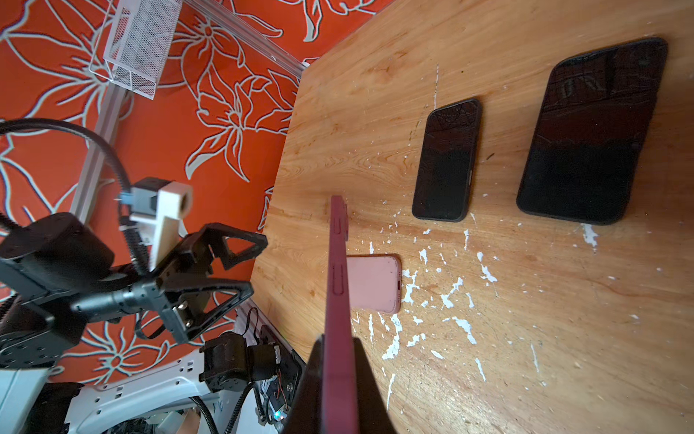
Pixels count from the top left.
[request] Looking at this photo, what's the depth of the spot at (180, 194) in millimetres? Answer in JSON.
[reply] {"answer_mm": 246}
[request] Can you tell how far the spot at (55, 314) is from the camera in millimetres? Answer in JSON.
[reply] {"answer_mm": 256}
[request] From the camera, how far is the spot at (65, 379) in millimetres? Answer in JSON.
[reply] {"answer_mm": 562}
